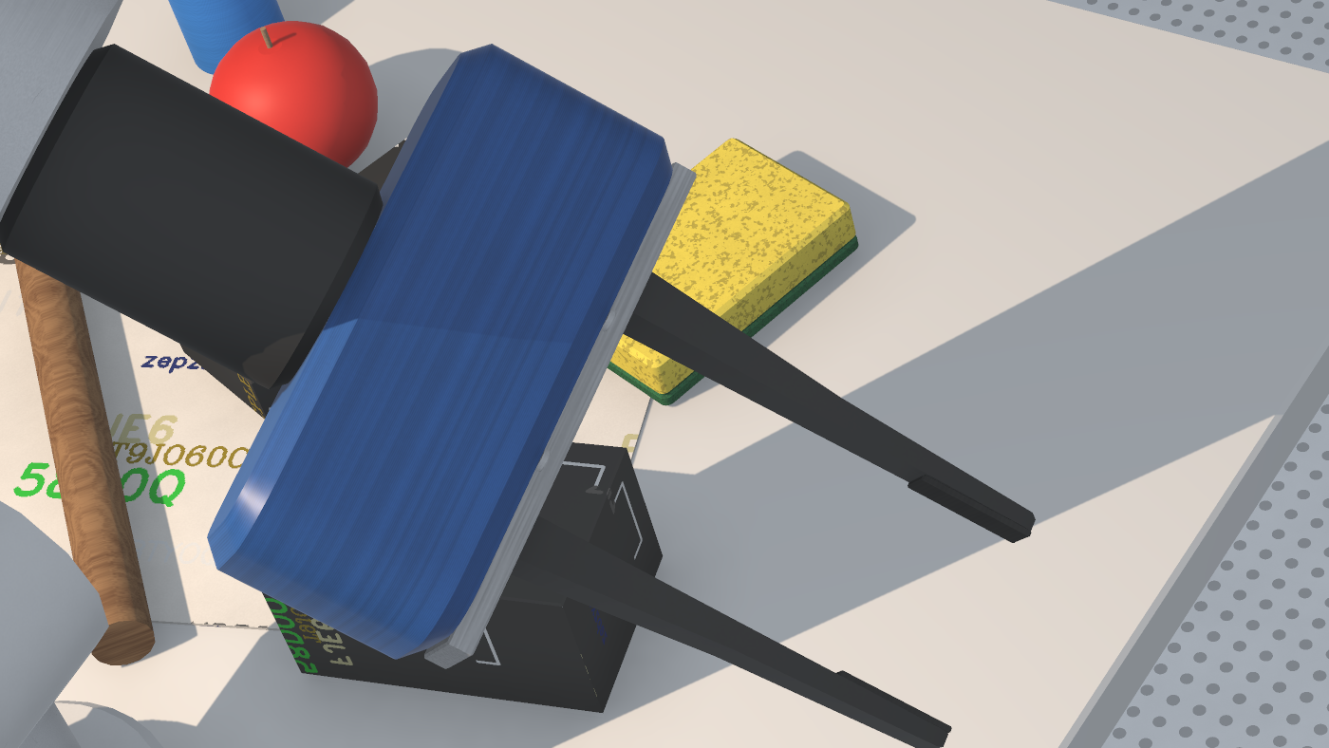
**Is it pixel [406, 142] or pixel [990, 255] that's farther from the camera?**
Pixel [990, 255]

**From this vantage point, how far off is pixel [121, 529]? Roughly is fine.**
47 inches

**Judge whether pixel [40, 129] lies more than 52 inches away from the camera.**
No

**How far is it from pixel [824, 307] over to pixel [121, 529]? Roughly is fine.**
12 inches

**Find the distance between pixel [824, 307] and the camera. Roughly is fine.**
48 inches

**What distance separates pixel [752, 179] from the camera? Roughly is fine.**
49 inches

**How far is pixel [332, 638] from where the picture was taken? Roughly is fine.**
44 inches

